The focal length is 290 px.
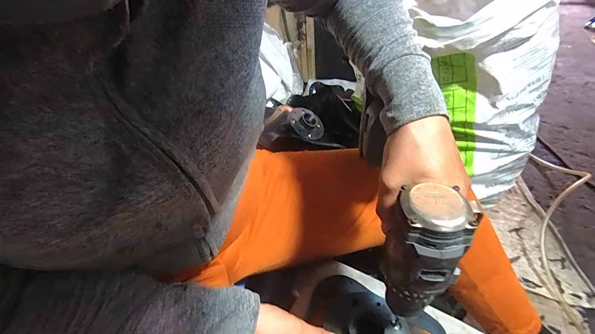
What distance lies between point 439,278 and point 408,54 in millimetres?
196

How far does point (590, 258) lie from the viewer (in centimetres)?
77.0

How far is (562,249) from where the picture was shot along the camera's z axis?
76.3cm

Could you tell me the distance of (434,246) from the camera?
20.8 centimetres

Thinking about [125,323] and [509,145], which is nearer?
[125,323]

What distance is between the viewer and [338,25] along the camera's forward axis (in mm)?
334

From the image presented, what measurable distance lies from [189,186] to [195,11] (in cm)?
11.3

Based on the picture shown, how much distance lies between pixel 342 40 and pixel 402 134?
0.148 m

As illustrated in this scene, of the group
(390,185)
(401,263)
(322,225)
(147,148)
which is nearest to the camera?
(147,148)

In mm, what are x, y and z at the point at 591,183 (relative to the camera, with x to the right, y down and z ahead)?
(973, 56, 974)

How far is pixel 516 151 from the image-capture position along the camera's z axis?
2.076 ft

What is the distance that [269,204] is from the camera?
0.459 metres

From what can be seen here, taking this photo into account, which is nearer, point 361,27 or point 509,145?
point 361,27

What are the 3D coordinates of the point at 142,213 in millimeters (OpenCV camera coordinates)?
(-97, 29, 184)

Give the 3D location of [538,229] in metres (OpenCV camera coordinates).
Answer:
(0.665, 0.173, 0.811)

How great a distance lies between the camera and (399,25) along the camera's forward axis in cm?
29.7

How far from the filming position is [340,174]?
0.497 metres

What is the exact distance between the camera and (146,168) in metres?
0.187

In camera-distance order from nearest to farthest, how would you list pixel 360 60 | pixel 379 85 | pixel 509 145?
pixel 379 85, pixel 360 60, pixel 509 145

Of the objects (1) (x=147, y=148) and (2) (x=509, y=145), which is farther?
(2) (x=509, y=145)

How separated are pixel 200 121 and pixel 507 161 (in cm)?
70.2

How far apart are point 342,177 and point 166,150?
0.344 metres

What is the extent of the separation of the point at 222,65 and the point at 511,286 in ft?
1.833
